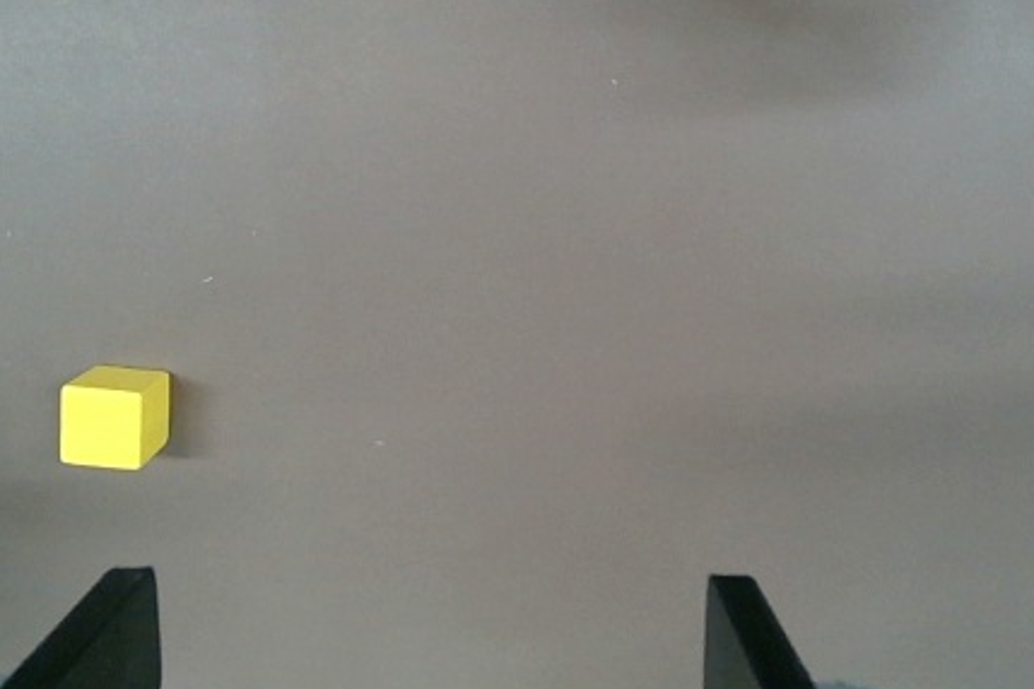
A gripper closing on the block needs an opening of about 6 cm.
The block lies at roughly 55 cm from the camera.
